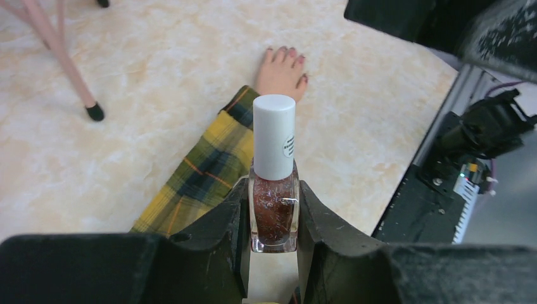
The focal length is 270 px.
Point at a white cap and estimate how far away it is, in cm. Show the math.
Location: (273, 106)
Endpoints: (274, 94), (274, 180)
Span in the image = 180 - 94 = 86 px
Physical span ~ 3.3 cm
Distance = focal length * physical span / span in the image = 270 * 3.3 / 86 = 10.4 cm
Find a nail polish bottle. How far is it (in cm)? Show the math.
Location: (273, 178)
Endpoints: (249, 173), (297, 173)
Span in the image = 297 - 249 = 48 px
Physical span ~ 2.0 cm
Distance = focal length * physical span / span in the image = 270 * 2.0 / 48 = 11.2 cm
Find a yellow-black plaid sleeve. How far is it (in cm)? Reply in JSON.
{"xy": [217, 161], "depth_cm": 35.8}
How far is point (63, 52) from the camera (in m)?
0.314
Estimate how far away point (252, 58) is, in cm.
51.3
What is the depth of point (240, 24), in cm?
54.3
